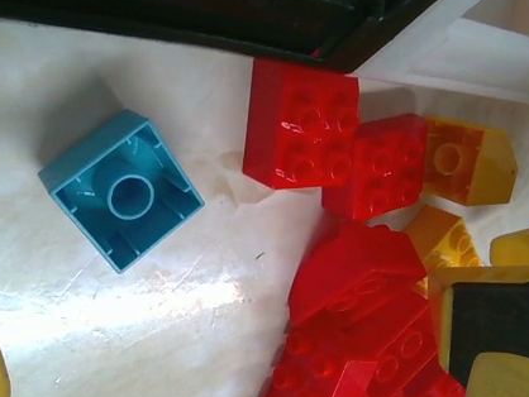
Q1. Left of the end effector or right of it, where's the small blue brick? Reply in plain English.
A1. Left.

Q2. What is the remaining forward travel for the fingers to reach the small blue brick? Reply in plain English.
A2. 5.6 centimeters along the approach axis.

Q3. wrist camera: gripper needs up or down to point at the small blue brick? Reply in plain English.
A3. Direction: up.

